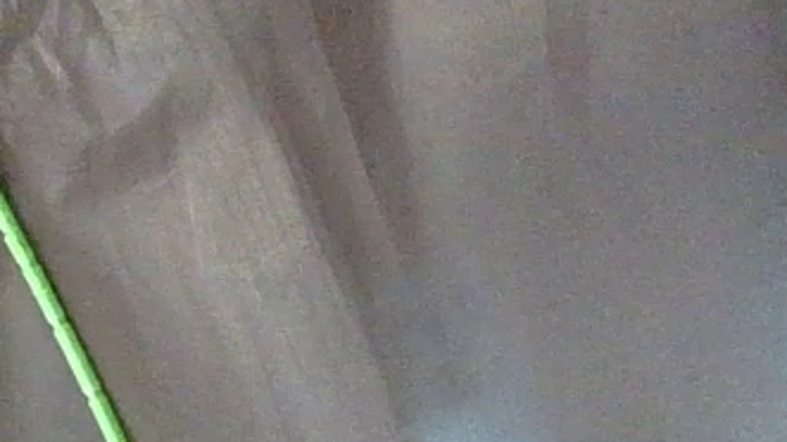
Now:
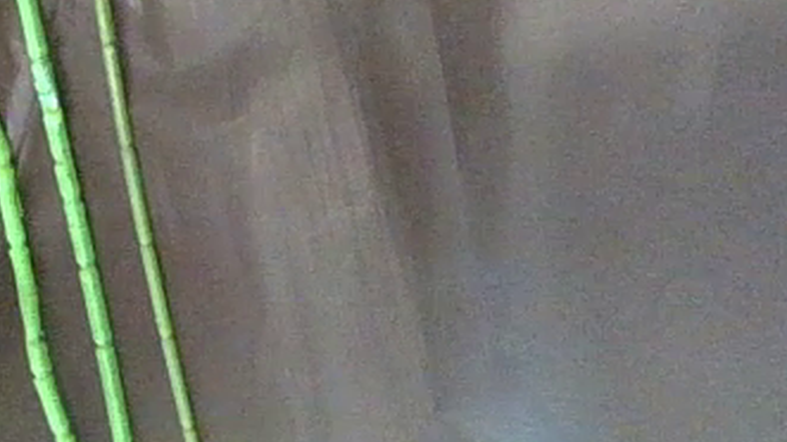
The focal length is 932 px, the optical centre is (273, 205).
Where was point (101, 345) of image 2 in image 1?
[91, 396]
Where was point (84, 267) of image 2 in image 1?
[56, 325]
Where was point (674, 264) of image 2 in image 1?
[585, 258]
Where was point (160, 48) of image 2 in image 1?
[88, 115]
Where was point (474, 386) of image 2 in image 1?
[423, 397]
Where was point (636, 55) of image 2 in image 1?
[513, 64]
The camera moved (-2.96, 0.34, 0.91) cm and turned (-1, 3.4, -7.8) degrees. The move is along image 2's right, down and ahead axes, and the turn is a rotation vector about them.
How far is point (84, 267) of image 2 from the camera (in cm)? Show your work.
In image 1: (56, 325)
Lens distortion: small
With the camera's turn undone = (56, 325) rotated by (1, -3.4, 7.8) degrees = (-16, 276)
Shift in x = -16 - 84 = -100 px
Pixels from centre = -16 - 273 = -289 px
Depth = (focal length * move right - pixels from centre * move ahead) / shift = (932 * (-2.96) - (-289) * 0.91) / (-100) = (-2758.72 - (-262.99)) / (-100) = -2495.73 / (-100) = 25.0 cm
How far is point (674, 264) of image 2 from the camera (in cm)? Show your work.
In image 1: (585, 258)
Lens distortion: small
With the camera's turn undone = (585, 258) rotated by (1, -3.4, 7.8) degrees = (516, 278)
Shift in x = 516 - 674 = -158 px
Pixels from centre = 516 - 273 = 243 px
Depth = (focal length * move right - pixels from centre * move ahead) / shift = (932 * (-2.96) - 243 * 0.91) / (-158) = (-2758.72 - 221.13) / (-158) = -2979.85 / (-158) = 18.9 cm
